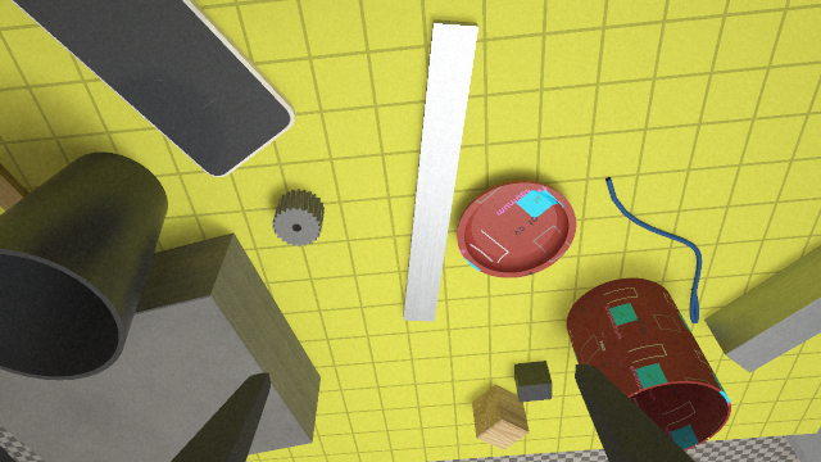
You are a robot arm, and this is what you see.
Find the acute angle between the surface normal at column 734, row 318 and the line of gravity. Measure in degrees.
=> 90 degrees.
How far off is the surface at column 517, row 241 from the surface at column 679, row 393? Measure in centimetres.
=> 16.6 cm.
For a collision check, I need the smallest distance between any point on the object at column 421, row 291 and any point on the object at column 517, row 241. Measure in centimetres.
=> 0.6 cm.
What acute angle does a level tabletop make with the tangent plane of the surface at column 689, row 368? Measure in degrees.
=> 90 degrees.
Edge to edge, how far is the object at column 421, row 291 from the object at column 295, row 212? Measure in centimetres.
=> 5.9 cm.
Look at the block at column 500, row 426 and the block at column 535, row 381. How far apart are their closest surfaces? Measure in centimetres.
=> 1.3 cm.
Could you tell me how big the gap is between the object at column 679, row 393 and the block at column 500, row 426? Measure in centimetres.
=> 7.6 cm.
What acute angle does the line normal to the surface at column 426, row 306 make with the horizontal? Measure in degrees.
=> 90 degrees.
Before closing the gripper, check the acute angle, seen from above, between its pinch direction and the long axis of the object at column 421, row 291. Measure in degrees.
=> 84 degrees.
